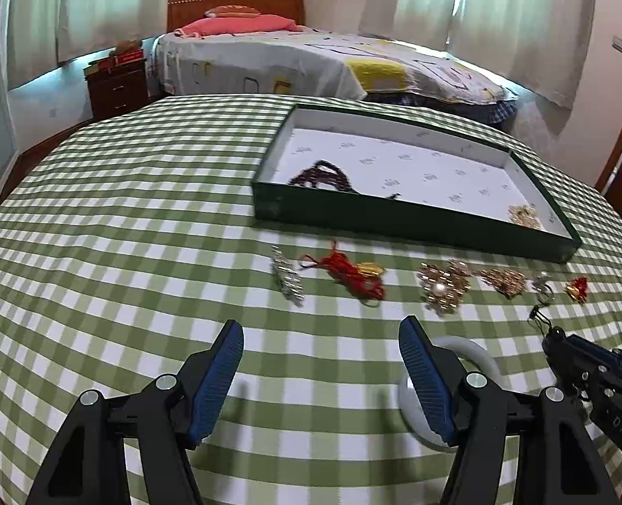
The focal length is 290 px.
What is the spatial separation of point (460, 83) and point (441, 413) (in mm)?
1332

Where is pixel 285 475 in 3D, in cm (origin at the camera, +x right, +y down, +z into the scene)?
(-1.3, 10.5, 10.6)

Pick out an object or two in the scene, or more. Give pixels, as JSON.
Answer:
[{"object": "bangle", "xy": [468, 351]}]

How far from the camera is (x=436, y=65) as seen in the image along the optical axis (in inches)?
40.34

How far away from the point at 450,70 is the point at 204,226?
4.547ft

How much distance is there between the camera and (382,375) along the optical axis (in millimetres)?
148

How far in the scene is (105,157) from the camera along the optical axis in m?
0.307

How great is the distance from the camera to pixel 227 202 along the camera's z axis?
24.6 cm

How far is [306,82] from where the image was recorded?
658mm

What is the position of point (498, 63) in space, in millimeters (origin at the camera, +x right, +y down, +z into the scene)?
(1097, -1129, 1165)

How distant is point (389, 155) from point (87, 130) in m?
0.526

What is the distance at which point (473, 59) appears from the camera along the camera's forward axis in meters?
1.289

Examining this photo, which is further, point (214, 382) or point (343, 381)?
point (343, 381)

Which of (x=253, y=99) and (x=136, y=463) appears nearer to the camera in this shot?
(x=136, y=463)

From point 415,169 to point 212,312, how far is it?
274 millimetres

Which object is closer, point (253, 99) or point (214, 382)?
point (214, 382)

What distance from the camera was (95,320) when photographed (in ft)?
0.494

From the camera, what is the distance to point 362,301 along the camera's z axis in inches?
7.24
